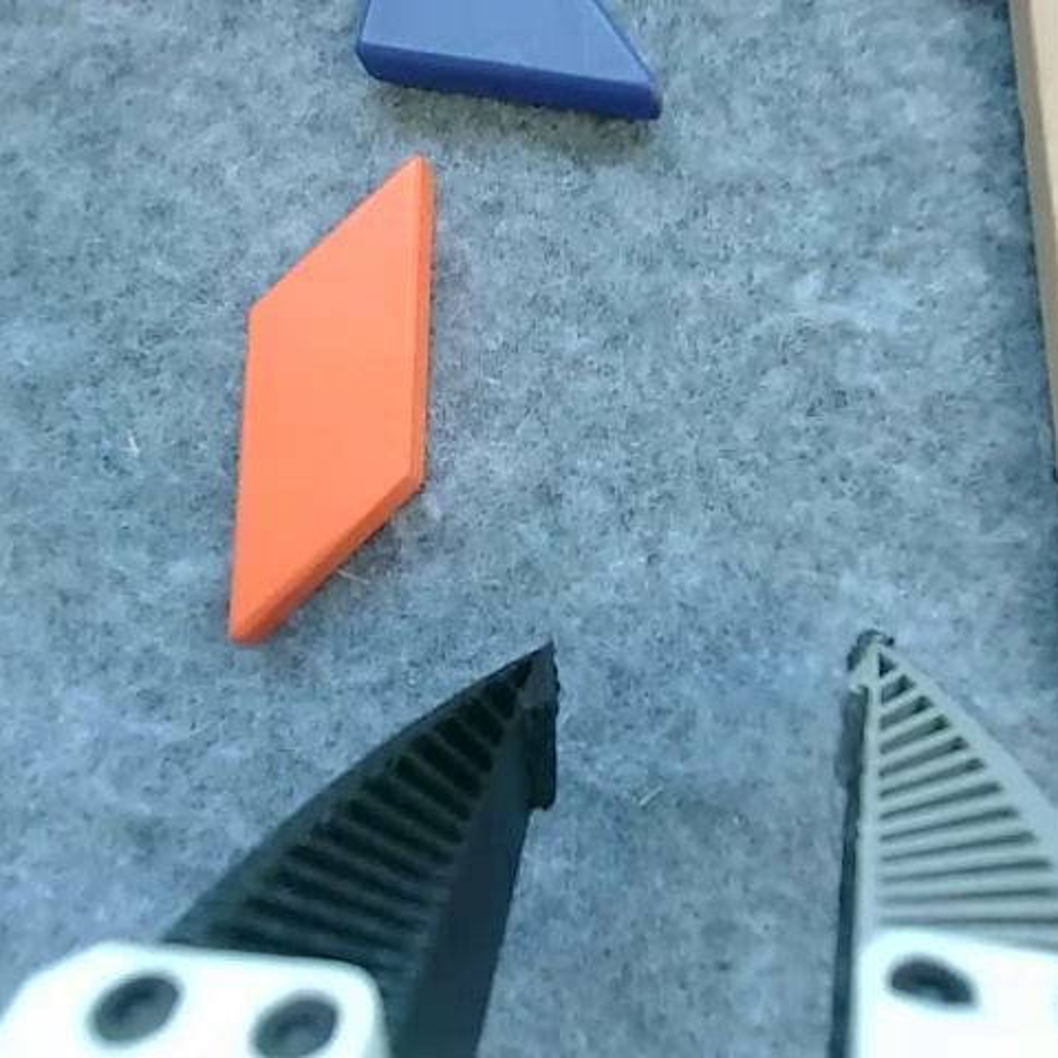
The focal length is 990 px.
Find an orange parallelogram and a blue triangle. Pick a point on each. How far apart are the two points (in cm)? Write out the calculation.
Orange parallelogram: at (338, 336), depth ≈ 14.2 cm
Blue triangle: at (547, 54), depth ≈ 14.3 cm
Offset across the image ≈ 5.0 cm
Depth offset = 14.3 - 14.2 = 0.1 cm
Straight-line distance = √(offset across the image² + depth offset²) = √(5.0² + 0.1²) = 5.0 cm
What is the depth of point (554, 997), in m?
0.132
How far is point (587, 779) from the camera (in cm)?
13.6
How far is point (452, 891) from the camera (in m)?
0.088
